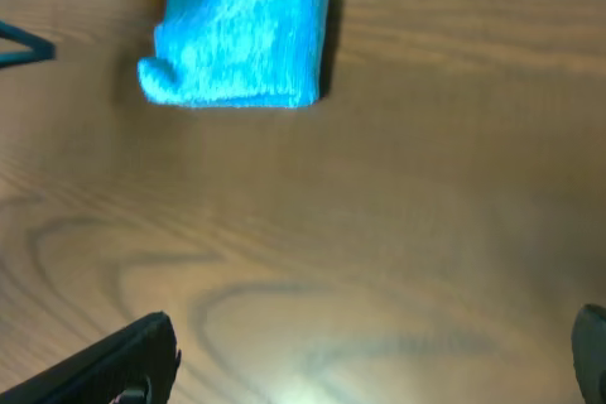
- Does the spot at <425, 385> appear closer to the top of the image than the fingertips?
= no
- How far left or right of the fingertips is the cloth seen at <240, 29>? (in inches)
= left by 4.0
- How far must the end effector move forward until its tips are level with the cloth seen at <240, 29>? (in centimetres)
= 28.2
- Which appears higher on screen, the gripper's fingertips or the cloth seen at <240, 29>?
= the cloth seen at <240, 29>
